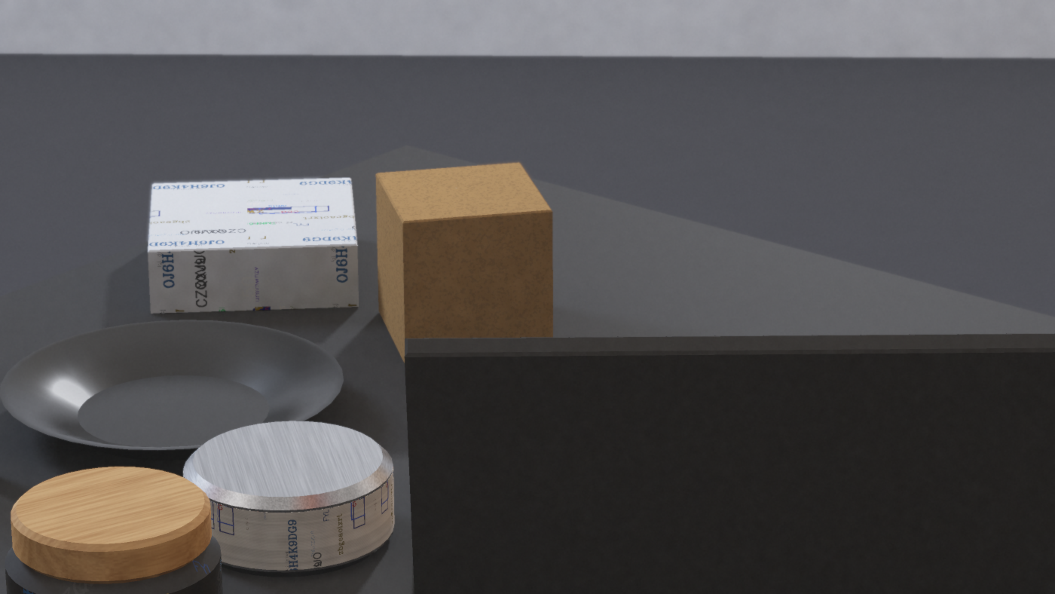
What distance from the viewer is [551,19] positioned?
4.894 meters

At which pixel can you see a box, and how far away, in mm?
(252,246), 1671 mm

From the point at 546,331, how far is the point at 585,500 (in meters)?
0.411

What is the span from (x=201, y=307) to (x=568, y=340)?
1.790 ft

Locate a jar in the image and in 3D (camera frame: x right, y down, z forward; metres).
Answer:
[114, 535], at (-0.141, 0.081, 1.204)

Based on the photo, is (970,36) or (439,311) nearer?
(439,311)

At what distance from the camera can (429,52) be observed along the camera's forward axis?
491.6 centimetres

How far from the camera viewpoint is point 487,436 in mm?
1189

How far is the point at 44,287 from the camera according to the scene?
1.713 meters

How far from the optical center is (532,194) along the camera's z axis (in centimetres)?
162.4

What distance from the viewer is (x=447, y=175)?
165.0cm

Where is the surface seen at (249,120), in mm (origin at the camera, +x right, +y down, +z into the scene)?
(-367, -233, 4649)

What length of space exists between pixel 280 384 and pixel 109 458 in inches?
3.70

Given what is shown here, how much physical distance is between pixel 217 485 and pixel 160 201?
1.156 ft

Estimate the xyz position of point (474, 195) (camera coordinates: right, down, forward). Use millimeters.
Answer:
(-24, -47, 1623)

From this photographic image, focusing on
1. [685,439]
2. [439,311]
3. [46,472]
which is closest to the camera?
[685,439]

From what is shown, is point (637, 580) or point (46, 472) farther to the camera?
point (46, 472)

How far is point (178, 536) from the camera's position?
47.52 inches

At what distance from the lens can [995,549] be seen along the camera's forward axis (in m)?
1.242
